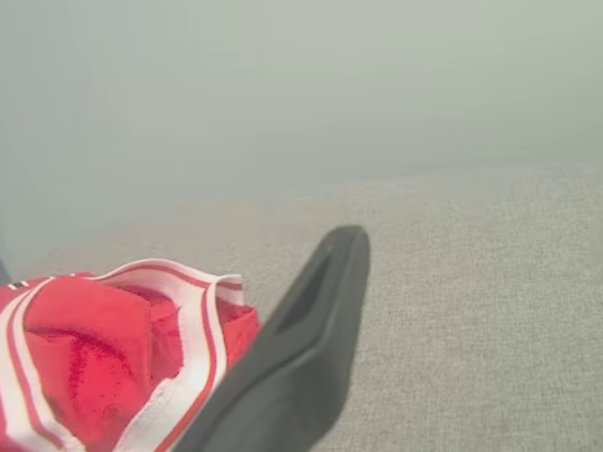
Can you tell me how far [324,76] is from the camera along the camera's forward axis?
73.0 centimetres

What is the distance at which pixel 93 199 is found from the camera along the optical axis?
88.5 cm

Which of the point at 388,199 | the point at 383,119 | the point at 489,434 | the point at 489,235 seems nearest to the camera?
the point at 489,434

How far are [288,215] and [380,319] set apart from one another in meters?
0.154

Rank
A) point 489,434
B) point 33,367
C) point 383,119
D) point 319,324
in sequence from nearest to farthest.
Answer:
point 319,324 < point 489,434 < point 33,367 < point 383,119

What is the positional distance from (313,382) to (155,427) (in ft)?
0.684

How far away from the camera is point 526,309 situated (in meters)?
0.294

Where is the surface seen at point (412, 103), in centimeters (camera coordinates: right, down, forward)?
(12.0, -13.6, 72.1)

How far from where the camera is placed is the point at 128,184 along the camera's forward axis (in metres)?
0.861

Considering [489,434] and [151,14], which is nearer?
[489,434]

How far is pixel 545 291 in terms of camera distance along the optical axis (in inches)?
11.81

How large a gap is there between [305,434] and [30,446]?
0.224 meters

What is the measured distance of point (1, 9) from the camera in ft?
2.552

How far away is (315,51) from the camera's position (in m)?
0.717

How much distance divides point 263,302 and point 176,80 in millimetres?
473

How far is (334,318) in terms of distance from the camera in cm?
8.4

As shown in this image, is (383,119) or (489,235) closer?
(489,235)

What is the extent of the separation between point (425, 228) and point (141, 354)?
0.567ft

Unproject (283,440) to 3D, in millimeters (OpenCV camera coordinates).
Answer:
(-1, 23, 74)

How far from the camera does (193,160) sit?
2.700 feet

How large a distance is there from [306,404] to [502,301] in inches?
9.50

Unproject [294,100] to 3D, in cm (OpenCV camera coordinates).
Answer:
(-0.7, -14.0, 75.4)
